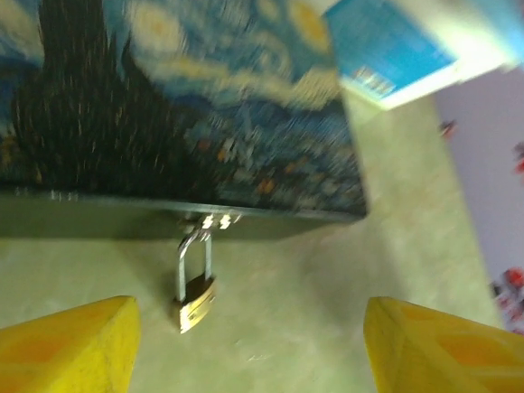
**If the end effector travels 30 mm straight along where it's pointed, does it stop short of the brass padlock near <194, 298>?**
yes

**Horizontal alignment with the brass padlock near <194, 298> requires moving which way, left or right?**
left

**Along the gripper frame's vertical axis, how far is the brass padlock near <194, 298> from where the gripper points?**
down 88 mm

